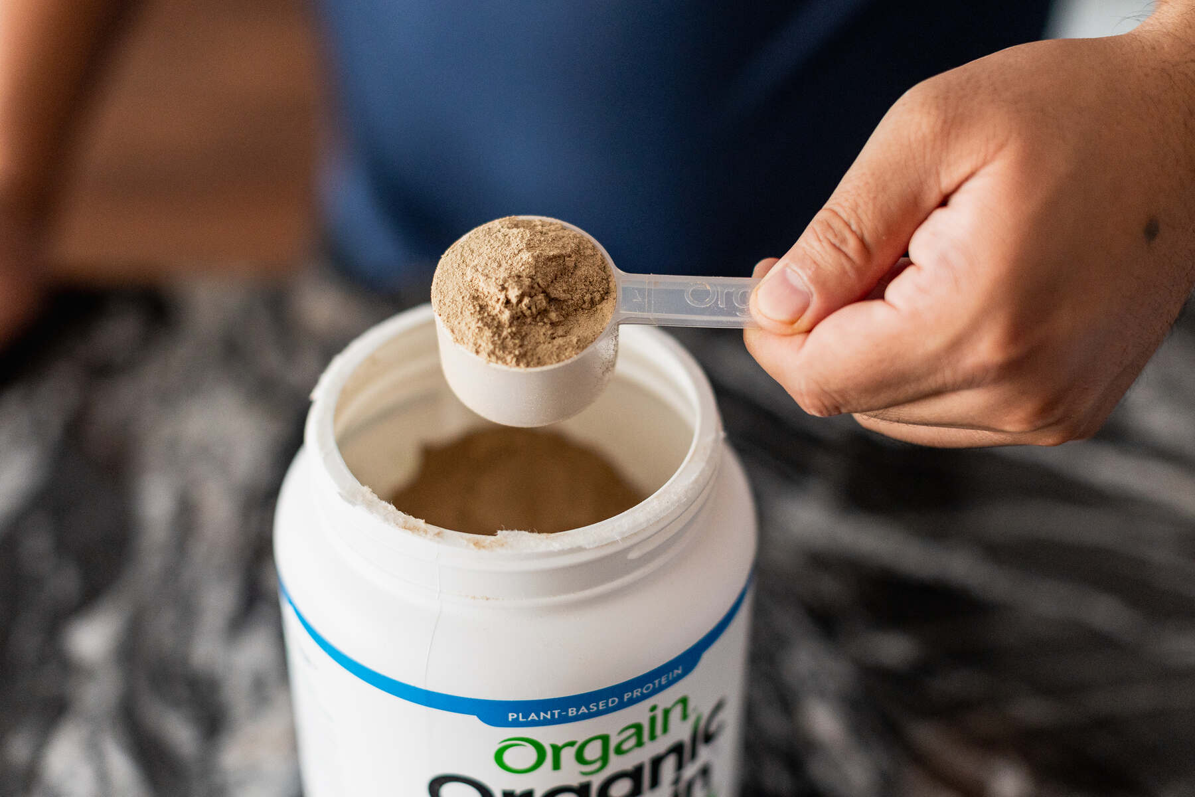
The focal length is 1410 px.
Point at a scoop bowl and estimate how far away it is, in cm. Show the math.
Position in the image: (527, 382)
Endpoints: (448, 382), (609, 380)
Apparent size = √((609 − 448)² + (382 − 380)²) = 161 px
Actual size ≈ 4.4 cm
Distance from the camera = focal length × actual size ÷ apparent size = 1410 × 4.4 ÷ 161 = 38.5 cm
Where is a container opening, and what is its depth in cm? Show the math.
Position in the image: (434, 416)
Endpoints: (337, 412), (696, 416)
Apparent size = √((696 − 337)² + (416 − 412)²) = 359 px
Actual size ≈ 12.0 cm
Distance from the camera = focal length × actual size ÷ apparent size = 1410 × 12.0 ÷ 359 = 47.1 cm
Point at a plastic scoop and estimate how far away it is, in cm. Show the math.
Position in the image: (599, 355)
Endpoints: (463, 400), (754, 279)
Apparent size = √((754 − 463)² + (400 − 279)²) = 315 px
Actual size ≈ 8.8 cm
Distance from the camera = focal length × actual size ÷ apparent size = 1410 × 8.8 ÷ 315 = 39.4 cm
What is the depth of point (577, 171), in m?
0.62
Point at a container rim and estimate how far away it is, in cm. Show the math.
Position in the image: (515, 544)
Endpoints: (315, 461), (716, 472)
Apparent size = √((716 − 315)² + (472 − 461)²) = 401 px
Actual size ≈ 11.0 cm
Distance from the camera = focal length × actual size ÷ apparent size = 1410 × 11.0 ÷ 401 = 38.7 cm
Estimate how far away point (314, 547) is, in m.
0.41
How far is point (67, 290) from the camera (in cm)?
66.0
